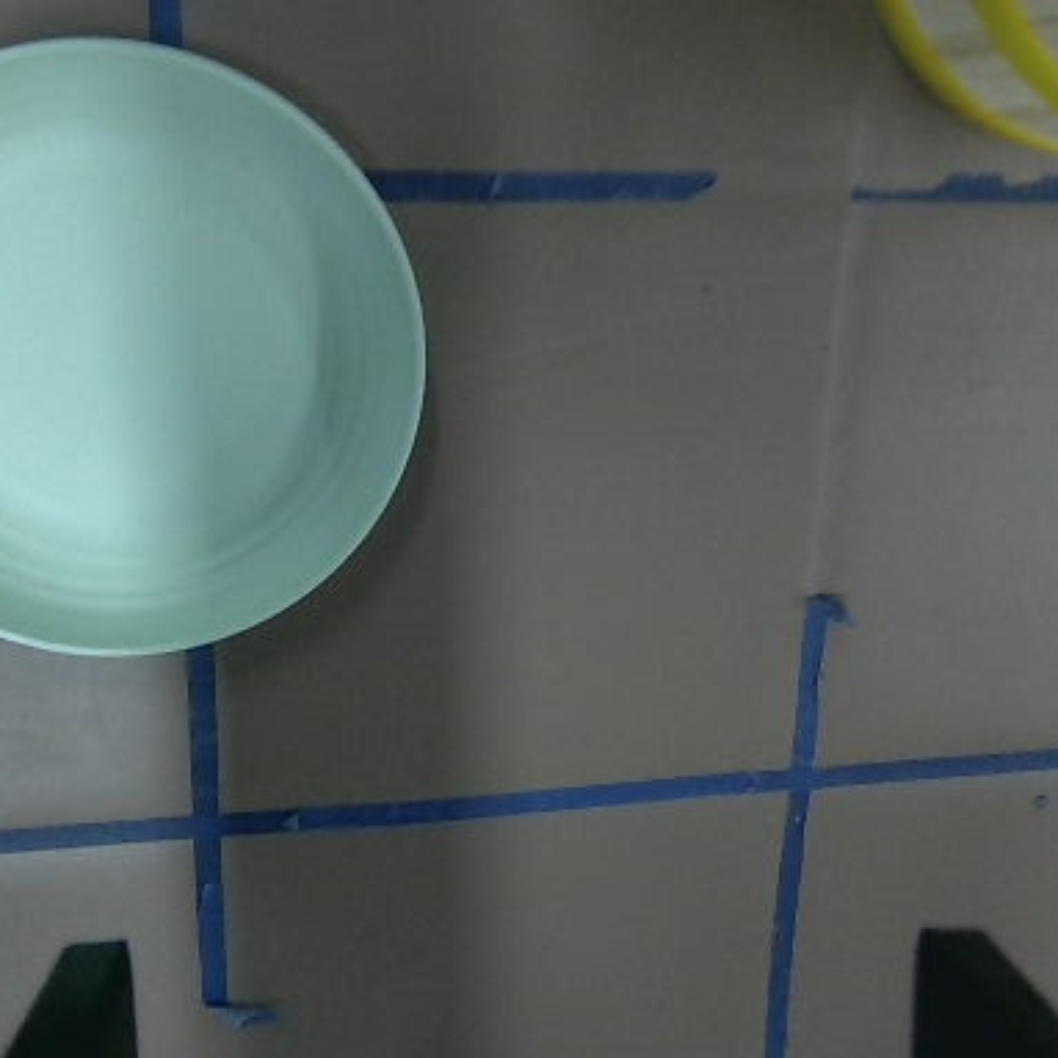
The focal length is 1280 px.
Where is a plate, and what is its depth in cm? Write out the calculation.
Pixel: (98, 341)
Edges: (100, 40), (100, 656)
Span in pixels = 656 - 40 = 616 px
Physical span: about 19.8 cm
Distance from the camera = focal length * physical span / span in pixels = 1280 * 19.8 / 616 = 41.1 cm
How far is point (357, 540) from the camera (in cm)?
44.1
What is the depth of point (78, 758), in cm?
47.4
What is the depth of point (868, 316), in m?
0.48
